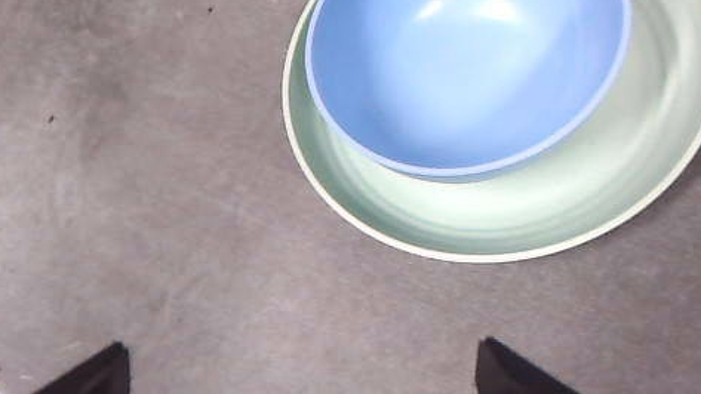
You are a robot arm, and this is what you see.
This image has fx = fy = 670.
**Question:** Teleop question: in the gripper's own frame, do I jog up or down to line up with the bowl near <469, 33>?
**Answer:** up

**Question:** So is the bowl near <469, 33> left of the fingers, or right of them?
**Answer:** right

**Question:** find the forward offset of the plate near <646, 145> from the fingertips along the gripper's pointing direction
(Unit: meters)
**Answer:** 0.182 m

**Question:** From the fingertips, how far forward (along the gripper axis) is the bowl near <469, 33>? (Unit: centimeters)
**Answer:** 25.9 cm

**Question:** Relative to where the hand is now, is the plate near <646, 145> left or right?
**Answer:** right

